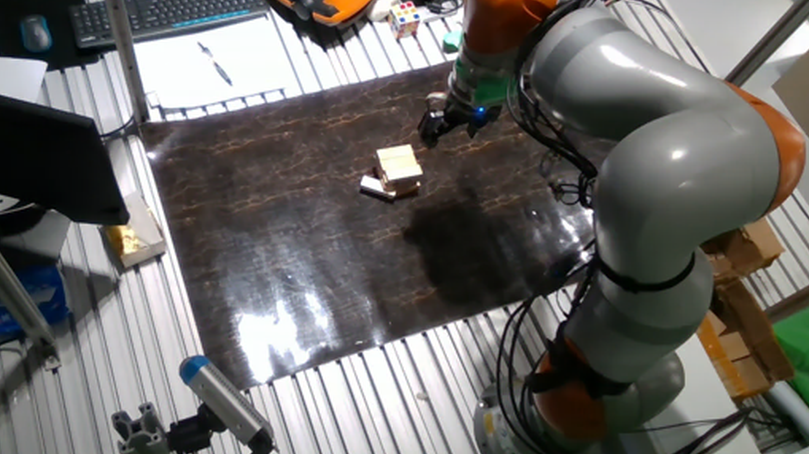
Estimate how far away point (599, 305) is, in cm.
88.5
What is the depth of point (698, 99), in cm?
77.1
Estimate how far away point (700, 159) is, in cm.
69.5
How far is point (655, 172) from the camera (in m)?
0.701
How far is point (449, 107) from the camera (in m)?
1.226
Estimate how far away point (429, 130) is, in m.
1.256
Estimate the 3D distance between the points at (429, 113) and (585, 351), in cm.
50.1
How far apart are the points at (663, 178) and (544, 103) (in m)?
0.235
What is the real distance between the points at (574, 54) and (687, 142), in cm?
19.2
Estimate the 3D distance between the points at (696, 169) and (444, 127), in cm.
60.7
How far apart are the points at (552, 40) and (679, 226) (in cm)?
28.8
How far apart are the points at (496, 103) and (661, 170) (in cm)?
58.5
